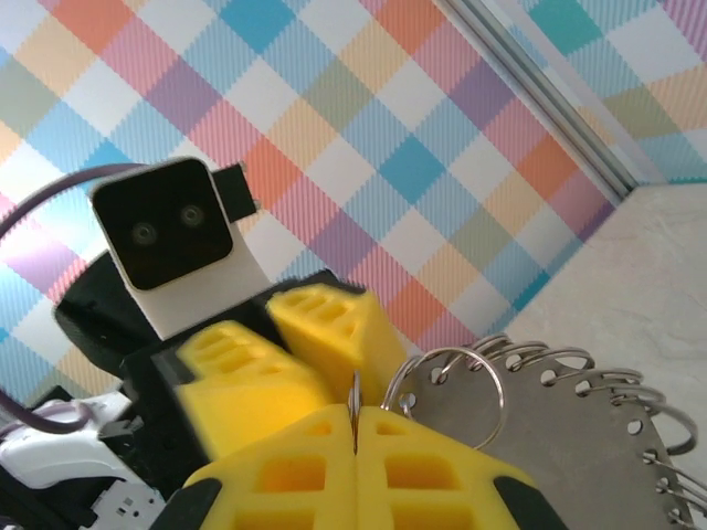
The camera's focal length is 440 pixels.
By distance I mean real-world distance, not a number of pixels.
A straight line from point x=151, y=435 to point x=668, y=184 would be 80 centimeters long.
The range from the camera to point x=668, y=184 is 68 centimeters.
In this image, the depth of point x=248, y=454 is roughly 7 centimeters.
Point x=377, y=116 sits 72 centimeters from the camera.
